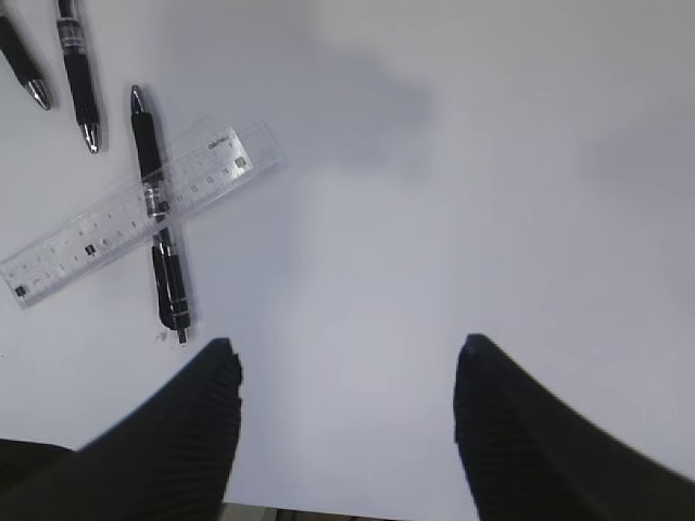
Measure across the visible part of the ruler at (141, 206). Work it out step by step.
Actual span ≈ 17.4 cm
Edge pixels: (6, 283), (269, 134)
Span in the image = √((269 − 6)² + (283 − 134)²) = 302 px
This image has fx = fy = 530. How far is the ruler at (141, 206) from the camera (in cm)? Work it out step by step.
Distance from the camera = focal length × actual span ÷ span in the image = 530 × 17.4 ÷ 302 = 30.5 cm
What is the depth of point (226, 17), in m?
0.303
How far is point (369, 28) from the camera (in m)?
0.305
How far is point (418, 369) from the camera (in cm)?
32.3
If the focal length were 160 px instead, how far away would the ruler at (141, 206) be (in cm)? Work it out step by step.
Distance from the camera = focal length × actual span ÷ span in the image = 160 × 17.4 ÷ 302 = 9.2 cm
